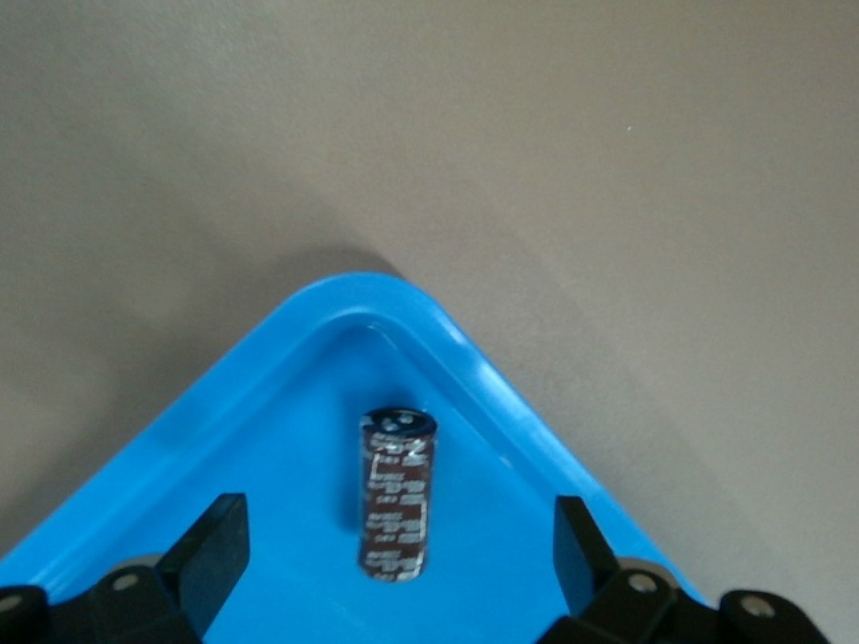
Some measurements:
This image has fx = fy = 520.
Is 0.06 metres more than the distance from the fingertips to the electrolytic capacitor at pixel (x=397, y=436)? Yes.
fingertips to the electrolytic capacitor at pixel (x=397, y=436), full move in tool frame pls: 0.003 metres to the left, 0.021 metres up, 0.024 metres forward.
